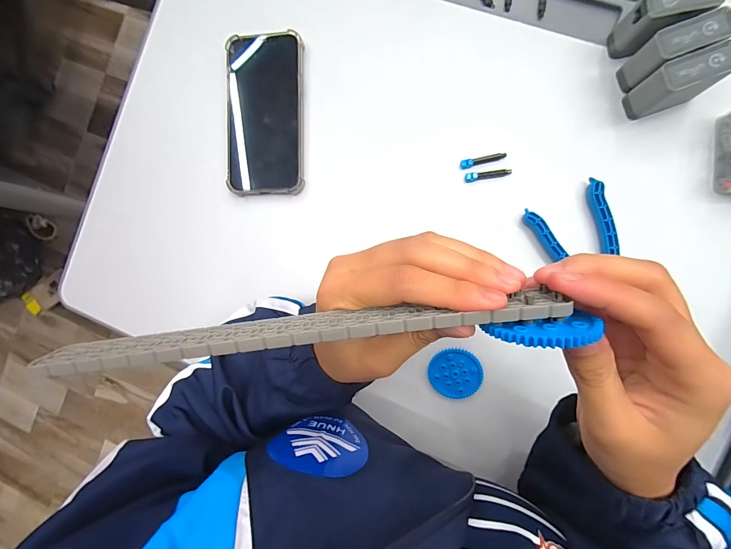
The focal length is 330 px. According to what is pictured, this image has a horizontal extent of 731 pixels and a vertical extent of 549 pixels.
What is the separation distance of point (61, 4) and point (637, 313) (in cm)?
159.8

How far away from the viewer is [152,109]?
15.38 inches

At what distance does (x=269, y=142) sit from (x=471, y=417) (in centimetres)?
34.4

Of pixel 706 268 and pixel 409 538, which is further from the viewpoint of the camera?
pixel 706 268

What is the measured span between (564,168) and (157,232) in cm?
51.7

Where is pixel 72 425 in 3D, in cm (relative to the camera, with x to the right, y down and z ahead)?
(-97.0, 50.1, 110.2)

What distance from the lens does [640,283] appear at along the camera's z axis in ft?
0.497

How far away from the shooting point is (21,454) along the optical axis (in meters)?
1.106

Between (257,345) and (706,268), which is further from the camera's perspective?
(706,268)

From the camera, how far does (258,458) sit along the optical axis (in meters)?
0.211

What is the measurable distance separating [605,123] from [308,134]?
0.944ft

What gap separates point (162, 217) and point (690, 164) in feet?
2.007

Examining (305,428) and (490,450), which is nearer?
(305,428)

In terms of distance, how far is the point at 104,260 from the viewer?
42.1 centimetres

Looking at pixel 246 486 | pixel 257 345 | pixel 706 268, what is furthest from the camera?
pixel 706 268

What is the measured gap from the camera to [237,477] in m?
0.195

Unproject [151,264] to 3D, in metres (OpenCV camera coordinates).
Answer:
(-0.316, -0.015, 0.490)

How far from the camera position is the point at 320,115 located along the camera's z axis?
34.8 centimetres

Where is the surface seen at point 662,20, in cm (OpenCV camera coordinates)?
(23.8, -20.3, 26.6)

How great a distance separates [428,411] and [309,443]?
0.498 feet

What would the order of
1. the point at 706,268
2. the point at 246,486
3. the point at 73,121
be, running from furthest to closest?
1. the point at 73,121
2. the point at 706,268
3. the point at 246,486

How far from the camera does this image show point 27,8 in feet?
3.036

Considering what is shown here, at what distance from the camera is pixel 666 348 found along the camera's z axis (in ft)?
0.458
